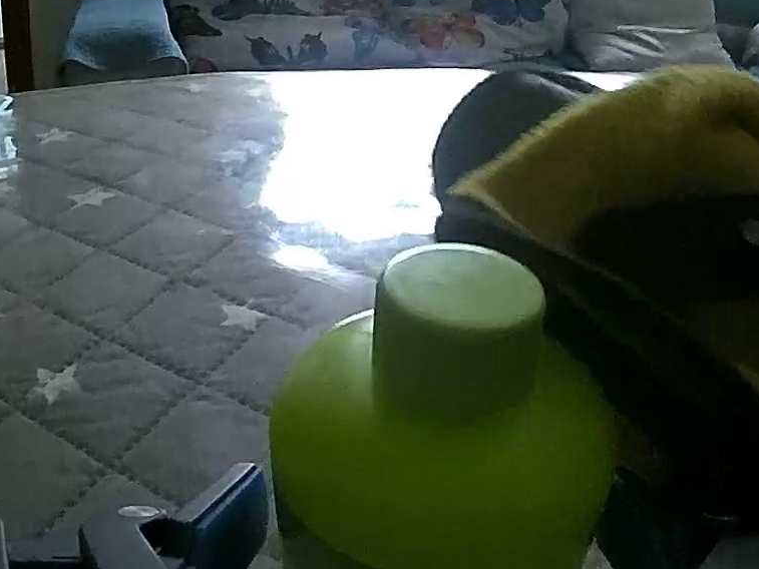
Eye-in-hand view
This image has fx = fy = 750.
If the items were listed from top to bottom as they appear in the image, would the green cap at (458, 313) come after the lime-green bottle at (441, 444)? Answer: No
With col = int(2 * x / width), which index would the yellow cloth at (676, 132) get, column 1 or column 0? Answer: Column 1
After a quarter turn to the left, which edge would the yellow cloth at (676, 132) be closer to, the bottom or top? Answer: Top
